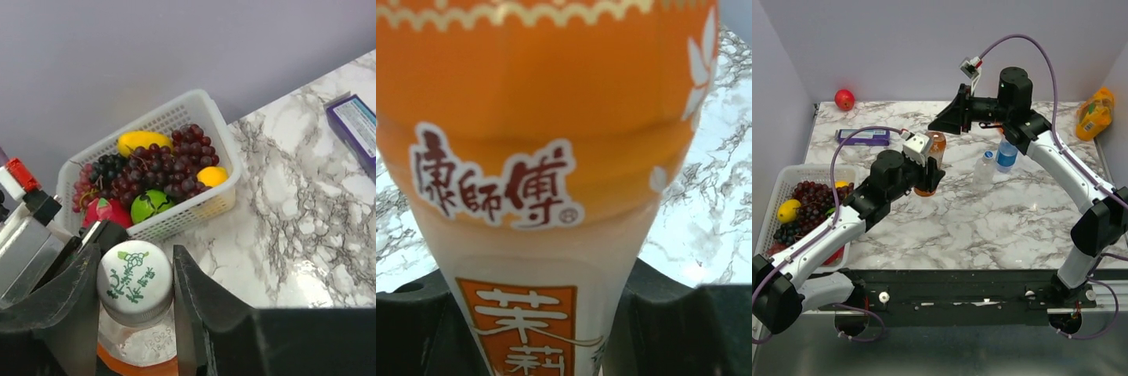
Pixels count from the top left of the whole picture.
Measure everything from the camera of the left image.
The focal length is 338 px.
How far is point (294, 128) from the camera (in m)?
0.61
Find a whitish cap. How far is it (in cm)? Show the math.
Location: (135, 273)
Edges: (135, 240), (135, 326)
Size in pixels = 326 - 240 = 86 px
Physical size ≈ 3.2 cm
Depth = focal length * physical size / size in pixels = 338 * 3.2 / 86 = 12.6 cm
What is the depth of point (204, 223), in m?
0.60
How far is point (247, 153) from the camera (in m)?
0.64
